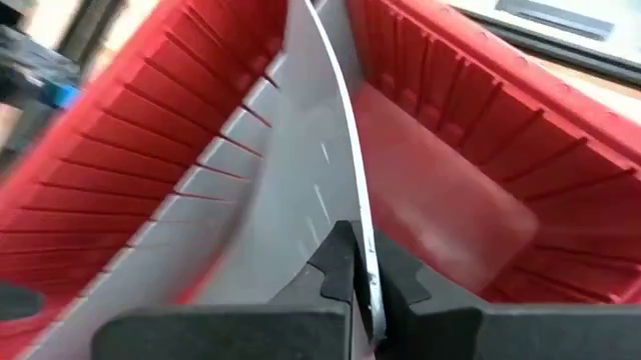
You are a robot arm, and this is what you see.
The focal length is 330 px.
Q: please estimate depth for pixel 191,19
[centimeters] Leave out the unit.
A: 25.3
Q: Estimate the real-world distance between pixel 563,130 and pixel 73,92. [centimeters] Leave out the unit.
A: 69.0
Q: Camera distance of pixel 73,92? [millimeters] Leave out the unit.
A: 547
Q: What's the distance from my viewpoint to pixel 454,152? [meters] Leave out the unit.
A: 0.381
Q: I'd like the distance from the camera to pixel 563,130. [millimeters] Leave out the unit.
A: 204
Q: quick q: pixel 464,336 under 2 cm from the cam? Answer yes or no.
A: No.
